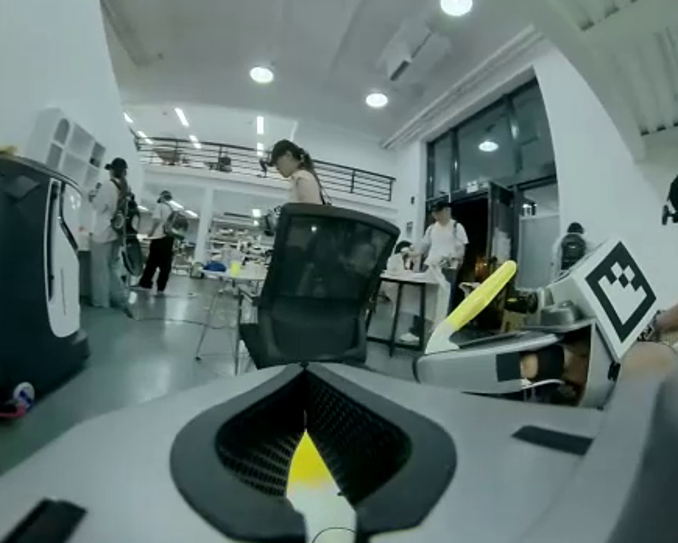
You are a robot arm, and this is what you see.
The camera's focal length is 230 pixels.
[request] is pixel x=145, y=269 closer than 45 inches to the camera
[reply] No
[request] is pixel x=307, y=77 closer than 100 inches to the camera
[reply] No
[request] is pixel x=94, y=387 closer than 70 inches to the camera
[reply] Yes
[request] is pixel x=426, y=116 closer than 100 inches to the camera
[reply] No
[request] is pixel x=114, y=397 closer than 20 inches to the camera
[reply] No
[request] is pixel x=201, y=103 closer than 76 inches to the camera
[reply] No
